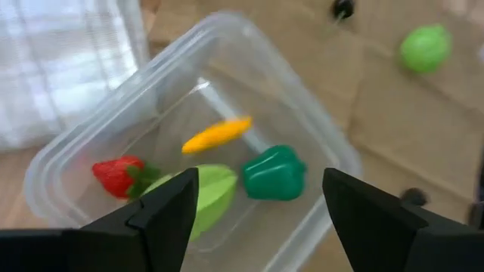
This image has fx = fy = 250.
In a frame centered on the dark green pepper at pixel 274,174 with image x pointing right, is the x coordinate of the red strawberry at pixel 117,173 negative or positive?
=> Negative
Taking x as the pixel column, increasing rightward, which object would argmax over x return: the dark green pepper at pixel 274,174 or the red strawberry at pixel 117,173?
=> The dark green pepper
